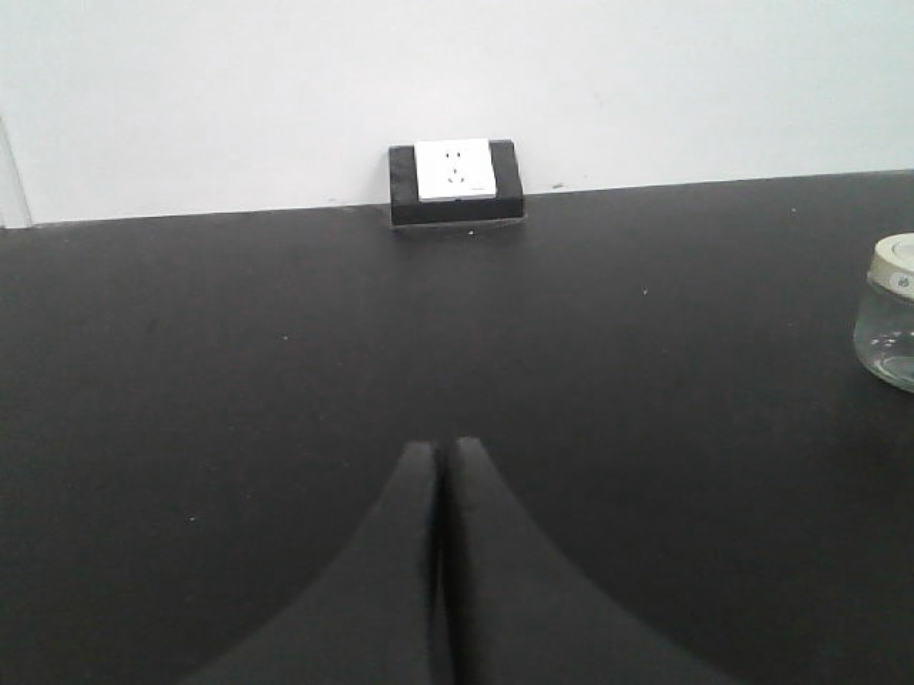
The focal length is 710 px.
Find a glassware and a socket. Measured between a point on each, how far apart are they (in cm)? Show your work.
Glassware: at (893, 313), depth: about 41.6 cm
Socket: at (454, 180), depth: about 76.7 cm
Difference in the image plane: about 28.7 cm
Depth difference = 76.7 - 41.6 = 35.1 cm
Straight-line distance = sqrt(difference in the image plane^2 + depth difference^2) = sqrt(28.7^2 + 35.1^2) = 45.3 cm
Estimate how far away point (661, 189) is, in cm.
83.8
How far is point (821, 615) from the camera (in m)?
0.29
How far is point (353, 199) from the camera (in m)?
0.83
